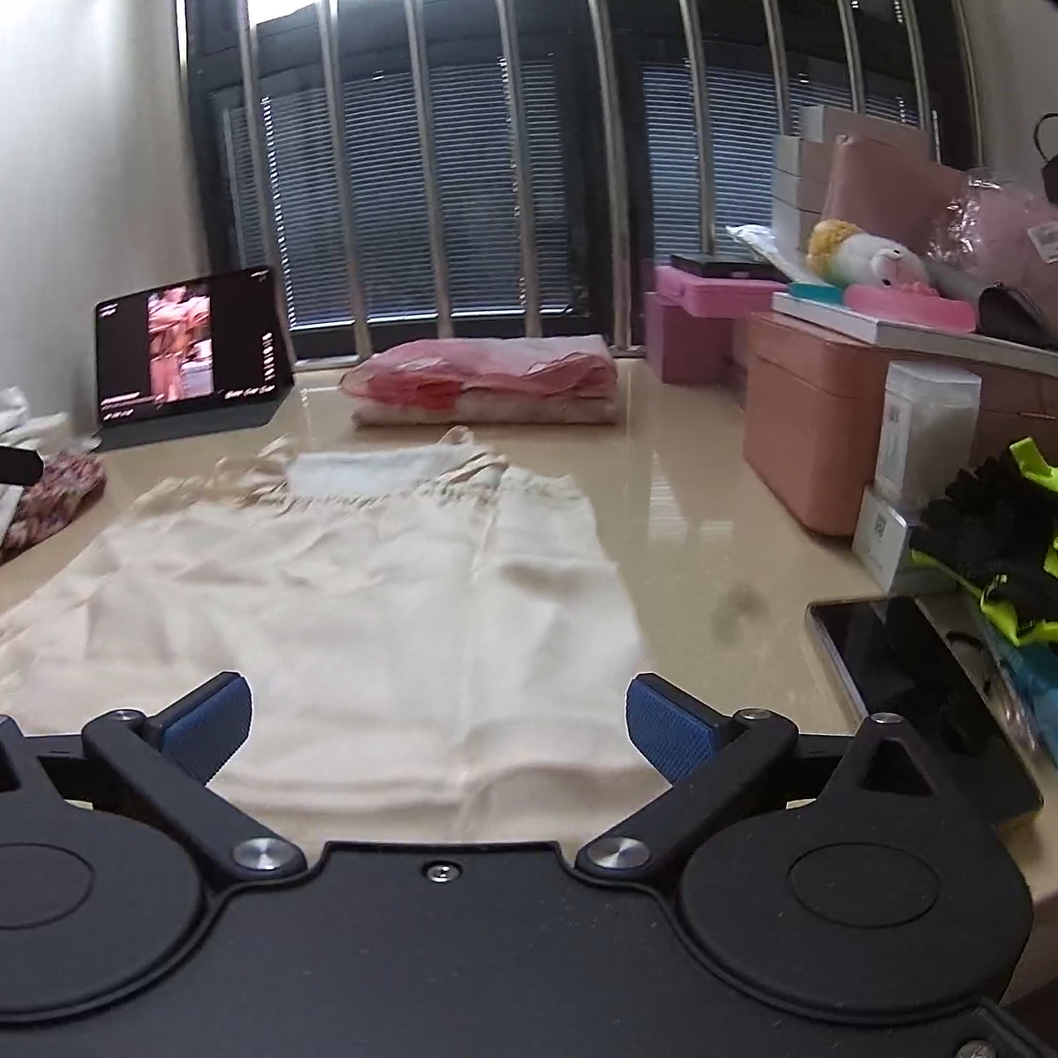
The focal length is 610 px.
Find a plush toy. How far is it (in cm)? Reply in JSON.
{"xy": [845, 255], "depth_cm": 36.7}
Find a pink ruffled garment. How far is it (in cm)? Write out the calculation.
Position in the image: (438, 380)
Edges: (342, 381), (616, 379)
Apparent span = √((616 − 342)² + (381 − 379)²) = 274 px
True span ≈ 28.1 cm
Depth = focal length × true span / apparent span = 610 × 28.1 / 274 = 62.6 cm
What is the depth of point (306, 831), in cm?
20.9
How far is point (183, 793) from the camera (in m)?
0.065
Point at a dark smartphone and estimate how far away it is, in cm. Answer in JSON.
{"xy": [889, 659], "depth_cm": 23.1}
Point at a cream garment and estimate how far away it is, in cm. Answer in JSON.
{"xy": [429, 626], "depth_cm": 31.2}
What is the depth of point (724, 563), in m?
0.346
